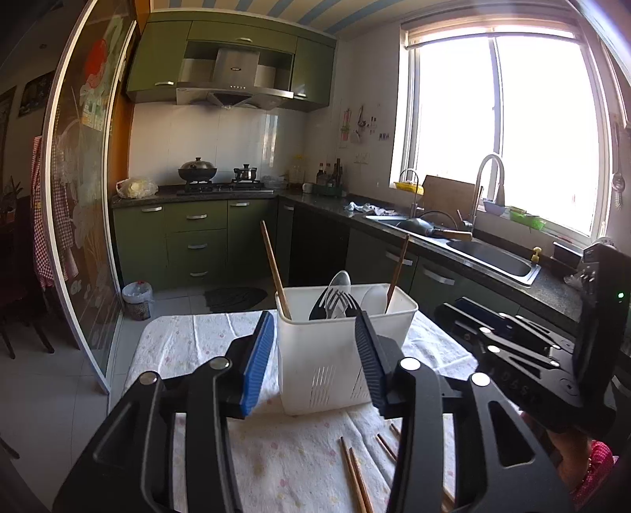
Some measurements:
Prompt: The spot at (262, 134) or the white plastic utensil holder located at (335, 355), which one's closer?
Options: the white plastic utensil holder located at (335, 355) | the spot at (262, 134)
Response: the white plastic utensil holder located at (335, 355)

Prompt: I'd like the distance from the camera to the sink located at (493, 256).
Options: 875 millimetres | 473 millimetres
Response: 875 millimetres

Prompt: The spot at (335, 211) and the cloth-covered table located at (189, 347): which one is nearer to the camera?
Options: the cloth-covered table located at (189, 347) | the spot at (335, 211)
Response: the cloth-covered table located at (189, 347)

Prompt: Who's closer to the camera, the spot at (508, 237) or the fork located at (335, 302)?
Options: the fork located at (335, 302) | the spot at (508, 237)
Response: the fork located at (335, 302)

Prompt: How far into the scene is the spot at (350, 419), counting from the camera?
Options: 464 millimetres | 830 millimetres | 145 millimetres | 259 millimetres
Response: 259 millimetres

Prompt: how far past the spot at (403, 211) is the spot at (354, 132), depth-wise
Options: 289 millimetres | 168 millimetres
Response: 289 millimetres

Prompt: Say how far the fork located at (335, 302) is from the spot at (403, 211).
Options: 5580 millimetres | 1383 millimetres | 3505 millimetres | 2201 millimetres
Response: 1383 millimetres

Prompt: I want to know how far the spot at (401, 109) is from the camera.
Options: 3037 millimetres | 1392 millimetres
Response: 1392 millimetres

